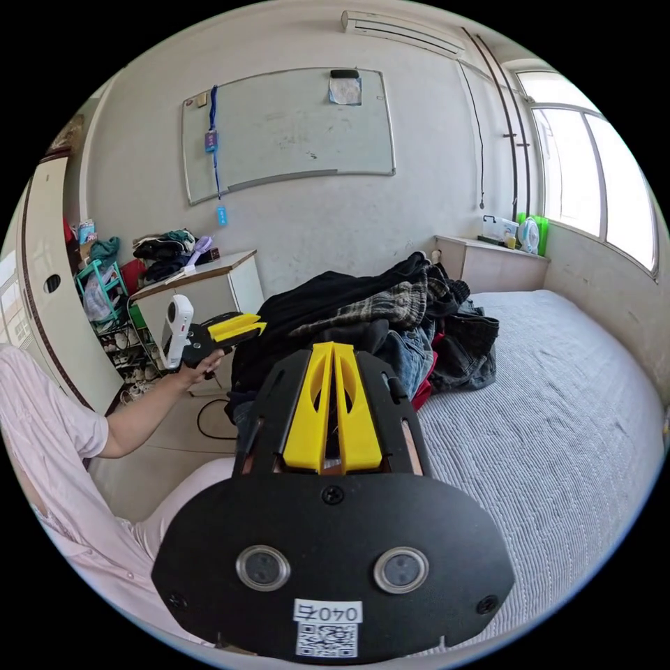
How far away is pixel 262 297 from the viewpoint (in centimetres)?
143.4

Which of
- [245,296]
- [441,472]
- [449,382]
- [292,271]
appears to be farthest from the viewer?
[292,271]

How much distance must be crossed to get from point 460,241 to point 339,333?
135.7 cm

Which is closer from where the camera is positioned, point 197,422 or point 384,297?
point 384,297

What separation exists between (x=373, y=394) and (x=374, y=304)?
17.15 inches

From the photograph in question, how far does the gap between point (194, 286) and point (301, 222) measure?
851 mm

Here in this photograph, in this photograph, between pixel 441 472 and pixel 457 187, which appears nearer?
pixel 441 472

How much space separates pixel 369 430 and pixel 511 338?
1003 mm

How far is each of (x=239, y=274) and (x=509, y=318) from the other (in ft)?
4.954

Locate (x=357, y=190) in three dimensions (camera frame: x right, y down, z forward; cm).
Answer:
(14.3, -110.1, 116.6)

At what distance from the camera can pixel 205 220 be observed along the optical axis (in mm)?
1076

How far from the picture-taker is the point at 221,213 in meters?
1.046

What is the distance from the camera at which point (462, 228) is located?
1.364 meters

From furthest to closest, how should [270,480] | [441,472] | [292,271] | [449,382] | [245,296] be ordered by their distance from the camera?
[292,271] > [245,296] > [449,382] > [441,472] > [270,480]

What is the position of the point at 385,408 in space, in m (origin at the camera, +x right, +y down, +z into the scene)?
(0.020, 0.027, 0.077)

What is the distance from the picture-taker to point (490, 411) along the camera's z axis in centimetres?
43.5

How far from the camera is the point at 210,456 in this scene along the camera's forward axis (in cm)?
94.5

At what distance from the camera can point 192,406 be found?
123.3 cm

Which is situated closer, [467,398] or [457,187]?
[467,398]

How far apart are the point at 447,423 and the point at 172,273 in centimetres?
151.9

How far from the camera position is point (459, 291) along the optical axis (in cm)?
55.2

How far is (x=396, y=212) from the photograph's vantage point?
128.0 cm

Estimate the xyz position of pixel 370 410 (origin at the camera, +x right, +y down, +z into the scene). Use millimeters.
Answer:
(13, 28, 77)
